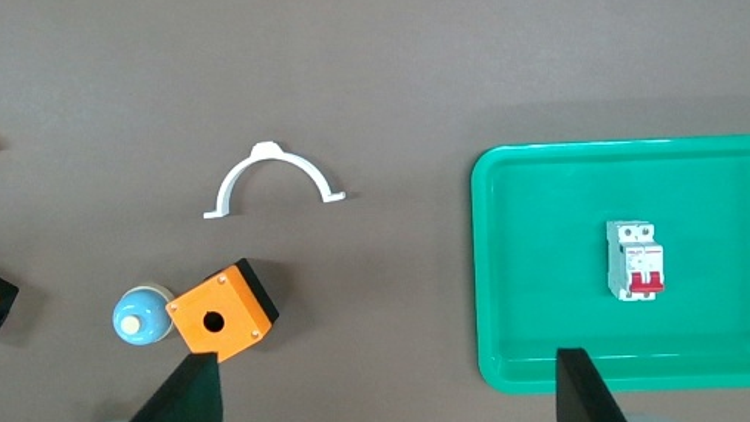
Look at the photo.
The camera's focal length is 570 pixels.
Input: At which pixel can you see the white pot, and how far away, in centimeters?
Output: White pot not found.
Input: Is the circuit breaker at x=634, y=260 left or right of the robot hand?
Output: right
